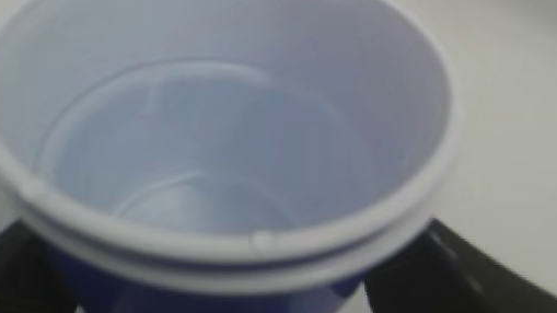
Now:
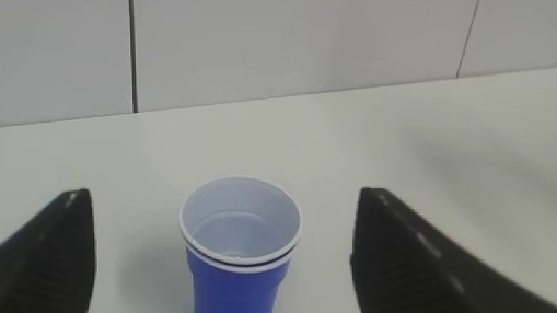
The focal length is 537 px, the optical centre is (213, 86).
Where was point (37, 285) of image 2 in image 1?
on the gripper
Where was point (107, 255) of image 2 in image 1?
out of view
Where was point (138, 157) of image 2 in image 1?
out of view
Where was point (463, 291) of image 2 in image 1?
on the gripper
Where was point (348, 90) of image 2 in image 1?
out of view
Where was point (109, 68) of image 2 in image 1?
out of view
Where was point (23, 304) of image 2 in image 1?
on the gripper
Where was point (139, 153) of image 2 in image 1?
out of view
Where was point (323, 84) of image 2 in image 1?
out of view
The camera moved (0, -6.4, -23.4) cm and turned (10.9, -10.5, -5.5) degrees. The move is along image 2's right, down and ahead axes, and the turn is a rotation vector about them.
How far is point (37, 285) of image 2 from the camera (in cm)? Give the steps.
Match in image 1: it moves with the camera, so can't triangulate
Depth by eye ≈ 8.7 cm
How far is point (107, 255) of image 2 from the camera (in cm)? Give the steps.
Match in image 1: out of view, so can't triangulate
Depth by eye ≈ 39.5 cm
